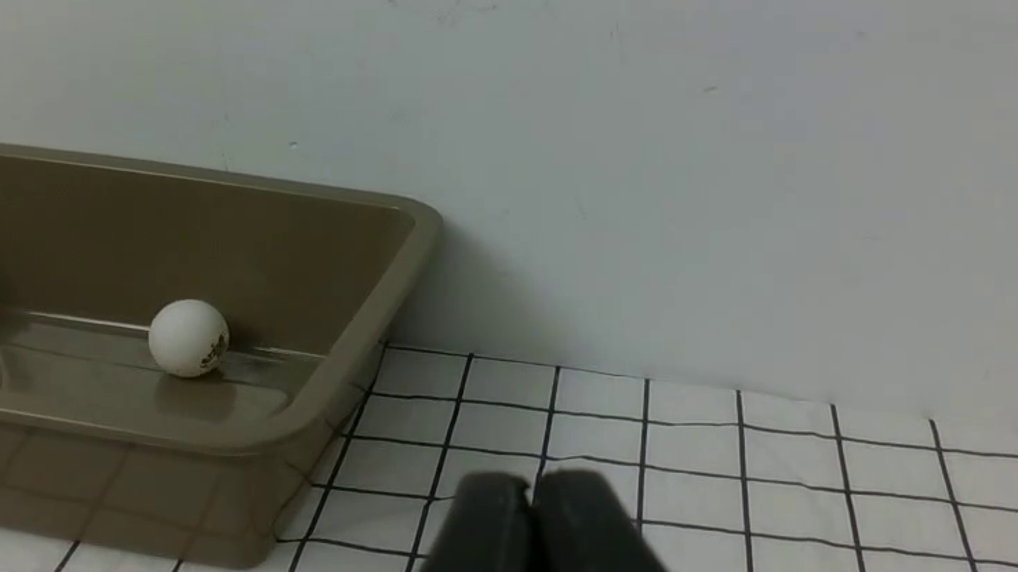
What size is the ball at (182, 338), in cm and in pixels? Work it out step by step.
True size ≈ 4.1 cm
Edge pixels: (148, 338), (228, 338)
Size in pixels = 228 - 148 = 80 px
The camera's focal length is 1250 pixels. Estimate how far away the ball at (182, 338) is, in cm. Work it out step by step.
Depth = focal length · true size / size in pixels = 1250 · 4.1 / 80 = 64.1 cm
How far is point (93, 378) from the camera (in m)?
0.666
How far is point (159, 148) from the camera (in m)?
0.685
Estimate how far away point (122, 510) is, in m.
0.520
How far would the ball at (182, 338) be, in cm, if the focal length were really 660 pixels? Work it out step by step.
Depth = focal length · true size / size in pixels = 660 · 4.1 / 80 = 33.8 cm
